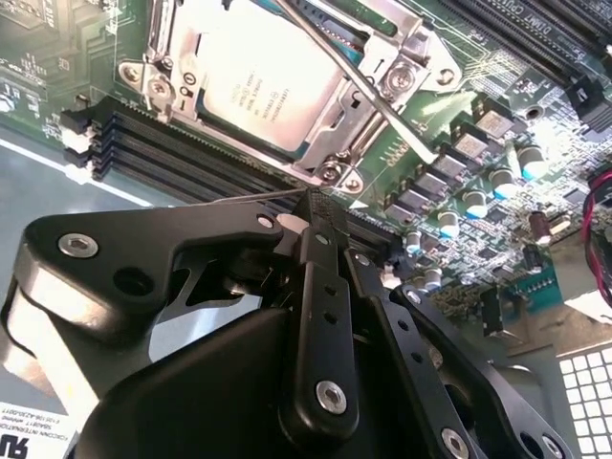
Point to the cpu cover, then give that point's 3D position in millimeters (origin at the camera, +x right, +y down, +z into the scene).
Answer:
(396, 58), at (27, -51, 112)

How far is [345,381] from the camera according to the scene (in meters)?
0.07

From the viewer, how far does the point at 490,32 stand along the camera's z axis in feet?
0.34

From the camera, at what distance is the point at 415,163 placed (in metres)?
0.14

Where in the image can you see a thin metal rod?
(249, 197)

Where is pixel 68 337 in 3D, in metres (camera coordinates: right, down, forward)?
(-0.040, 0.018, 0.064)

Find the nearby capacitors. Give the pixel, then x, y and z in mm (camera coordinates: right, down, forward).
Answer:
[477, 203], at (67, -10, 146)

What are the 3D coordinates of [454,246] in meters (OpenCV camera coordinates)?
(0.070, 0.008, 0.178)

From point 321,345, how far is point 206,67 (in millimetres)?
97

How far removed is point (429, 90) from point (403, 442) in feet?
0.33

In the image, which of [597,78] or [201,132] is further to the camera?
[201,132]

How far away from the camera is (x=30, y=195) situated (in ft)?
0.54

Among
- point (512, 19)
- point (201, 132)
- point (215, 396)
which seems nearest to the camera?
point (215, 396)

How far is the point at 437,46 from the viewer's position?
0.11m

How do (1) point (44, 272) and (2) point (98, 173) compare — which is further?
(2) point (98, 173)

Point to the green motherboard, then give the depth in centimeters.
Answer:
(58,48), 13.5 centimeters

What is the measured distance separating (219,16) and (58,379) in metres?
0.10

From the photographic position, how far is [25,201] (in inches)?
6.37

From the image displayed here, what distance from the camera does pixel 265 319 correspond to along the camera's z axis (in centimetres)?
8.2

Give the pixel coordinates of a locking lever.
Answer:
(382, 106)

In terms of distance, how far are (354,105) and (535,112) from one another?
0.06 metres

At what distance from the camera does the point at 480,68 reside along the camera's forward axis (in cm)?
11.3
